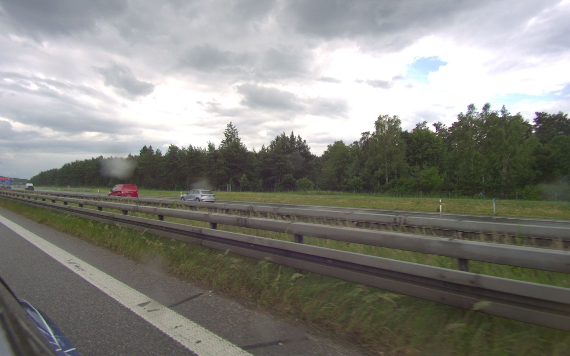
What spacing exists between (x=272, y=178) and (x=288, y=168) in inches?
171

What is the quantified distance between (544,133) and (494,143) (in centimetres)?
3632

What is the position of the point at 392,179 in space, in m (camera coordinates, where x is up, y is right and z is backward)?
(-0.43, 20.23, -53.52)

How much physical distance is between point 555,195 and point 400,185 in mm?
18123

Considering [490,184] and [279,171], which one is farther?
[279,171]

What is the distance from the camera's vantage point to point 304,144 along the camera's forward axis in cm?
7163

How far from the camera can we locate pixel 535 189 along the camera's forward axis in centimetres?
3710

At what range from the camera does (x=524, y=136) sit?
131 feet

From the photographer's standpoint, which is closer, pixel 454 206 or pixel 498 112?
pixel 454 206

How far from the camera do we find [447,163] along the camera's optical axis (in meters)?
55.9

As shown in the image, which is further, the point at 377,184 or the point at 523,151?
the point at 377,184

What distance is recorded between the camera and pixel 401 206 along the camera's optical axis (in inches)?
1342

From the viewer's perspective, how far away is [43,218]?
11.5 meters

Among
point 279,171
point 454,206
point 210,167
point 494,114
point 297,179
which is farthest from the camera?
point 210,167

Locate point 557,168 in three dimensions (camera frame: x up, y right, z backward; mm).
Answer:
(1291, 41278, -44108)

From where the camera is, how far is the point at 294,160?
227ft

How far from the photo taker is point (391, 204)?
35.0 metres

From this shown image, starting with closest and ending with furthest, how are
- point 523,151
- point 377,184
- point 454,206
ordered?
point 454,206 < point 523,151 < point 377,184

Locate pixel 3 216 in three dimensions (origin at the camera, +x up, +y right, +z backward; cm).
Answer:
(-183, -1311, -1401)

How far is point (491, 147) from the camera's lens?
41.9m

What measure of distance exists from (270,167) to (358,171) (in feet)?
77.6

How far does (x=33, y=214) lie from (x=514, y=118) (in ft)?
167

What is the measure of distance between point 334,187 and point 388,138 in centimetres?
1689
